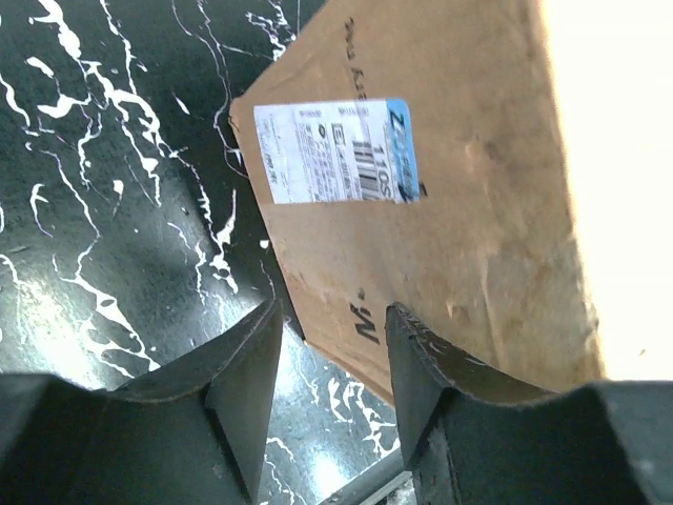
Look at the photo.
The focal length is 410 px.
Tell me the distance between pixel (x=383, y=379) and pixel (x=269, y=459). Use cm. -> 15.0
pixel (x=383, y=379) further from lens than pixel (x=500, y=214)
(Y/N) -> Y
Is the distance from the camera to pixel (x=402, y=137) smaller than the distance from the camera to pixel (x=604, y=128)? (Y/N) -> N
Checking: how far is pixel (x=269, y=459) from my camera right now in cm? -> 28.3
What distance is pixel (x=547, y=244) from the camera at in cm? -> 8.1
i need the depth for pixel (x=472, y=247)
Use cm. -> 10.1
